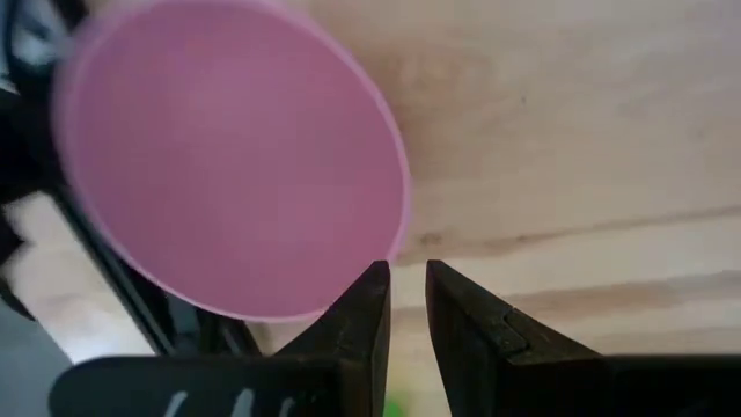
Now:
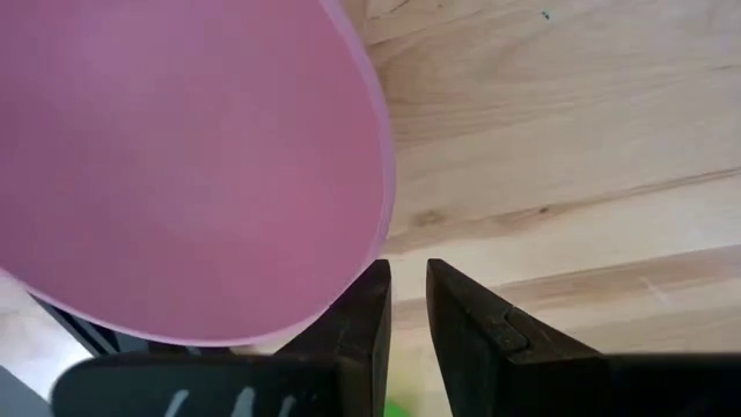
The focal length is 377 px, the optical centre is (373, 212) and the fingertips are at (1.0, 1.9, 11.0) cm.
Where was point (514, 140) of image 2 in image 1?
[502, 183]
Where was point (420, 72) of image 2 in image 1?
[429, 129]
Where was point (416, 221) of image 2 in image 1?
[420, 242]
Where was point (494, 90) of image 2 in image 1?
[486, 146]
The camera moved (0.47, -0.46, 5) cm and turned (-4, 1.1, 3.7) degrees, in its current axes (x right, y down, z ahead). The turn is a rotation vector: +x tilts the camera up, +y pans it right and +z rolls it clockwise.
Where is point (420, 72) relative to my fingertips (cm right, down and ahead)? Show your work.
Match in image 1: (429, 129)
Lens distortion: small
Corrected for the turn = (429, 129) rotated by (4, -1.1, -3.7) degrees = (416, 98)
Parallax in y = 98 − 72 = 26 px
Pixels from centre = 98 − 212 = -114 px
Depth = (focal length × move down − pixels from centre × move ahead) / parallax = (377 × (-0.46) − (-114) × 5) / 26 = (-173.42 − (-570)) / 26 = 396.58 / 26 = 15.3 cm
Right of the camera = (x − centre x) × depth / focal length = (420 − 373) × 15.3 / 377 = 1.9 cm
Down from the camera = (y − centre y) × depth / focal length = (72 − 212) × 15.3 / 377 = -5.7 cm
From the fingertips = (right, down, depth) − fingertips = (1.9, -5.7, 15.3) − (1.0, 1.9, 11.0) = (0.9, -7.6, 4.3) cm
Between the fingers? no
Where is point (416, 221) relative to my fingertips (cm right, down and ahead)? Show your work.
Match in image 1: (420, 242)
Lens distortion: small
Corrected for the turn = (420, 242) rotated by (4, -1.1, -3.7) degrees = (414, 213)
Parallax in y = 213 − 221 = -8 px, too small to triangulate
Depth ≈ 18.8 cm
Right of the camera = (x − centre x) × depth / focal length = (416 − 373) × 18.8 / 377 = 2.1 cm
Down from the camera = (y − centre y) × depth / focal length = (221 − 212) × 18.8 / 377 = 0.4 cm
From the fingertips = (right, down, depth) − fingertips = (2.1, 0.4, 18.8) − (1.0, 1.9, 11.0) = (1.1, -1.5, 7.8) cm
Between the fingers? no
